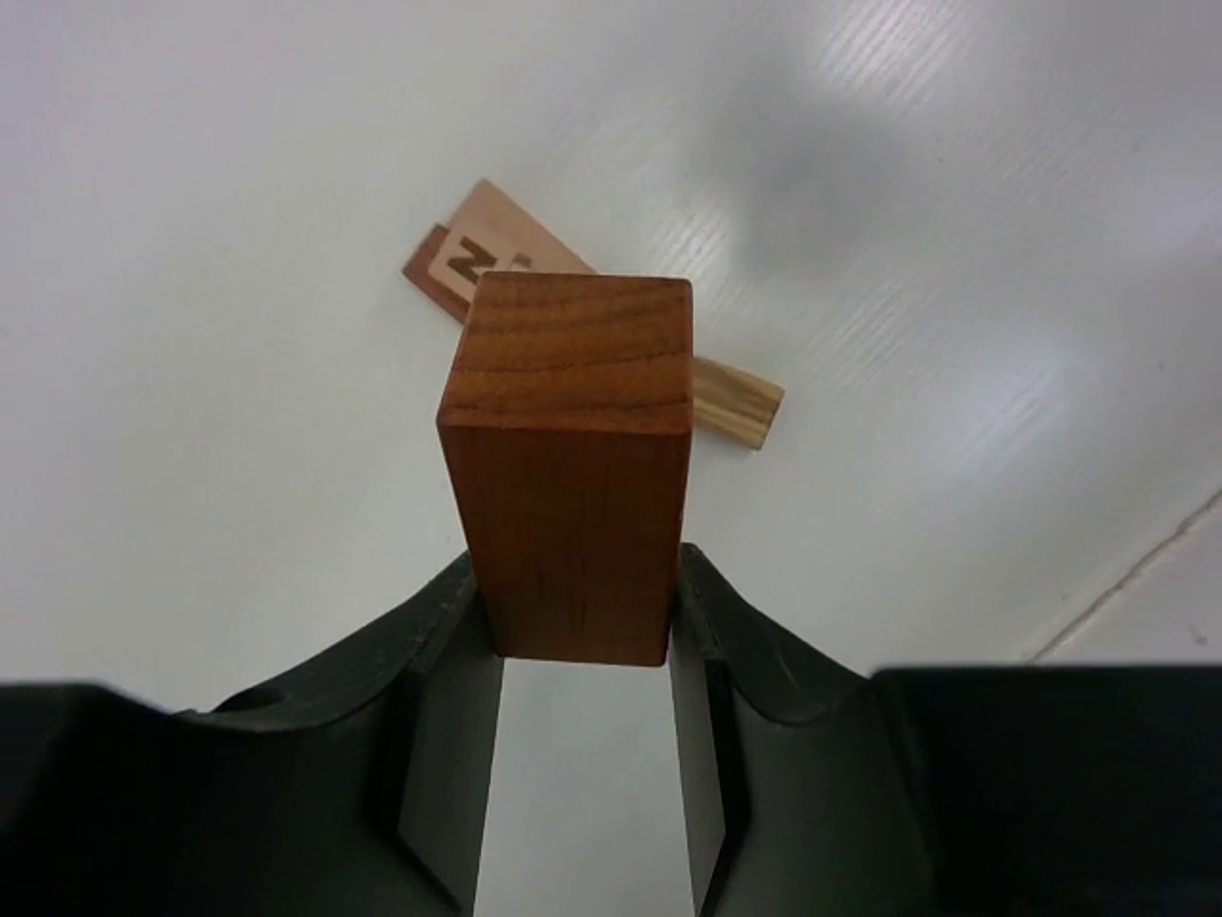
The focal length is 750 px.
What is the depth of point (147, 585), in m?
0.414
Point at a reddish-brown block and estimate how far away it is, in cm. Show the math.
Location: (566, 421)
Opposite edges: (447, 462), (686, 473)
Span in pixels = sqrt((686 - 447)**2 + (473 - 462)**2) = 239 px
Physical span ~ 2.8 cm
Depth = focal length * physical span / span in pixels = 750 * 2.8 / 239 = 8.8 cm
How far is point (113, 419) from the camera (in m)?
0.399
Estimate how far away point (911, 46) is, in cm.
32.6
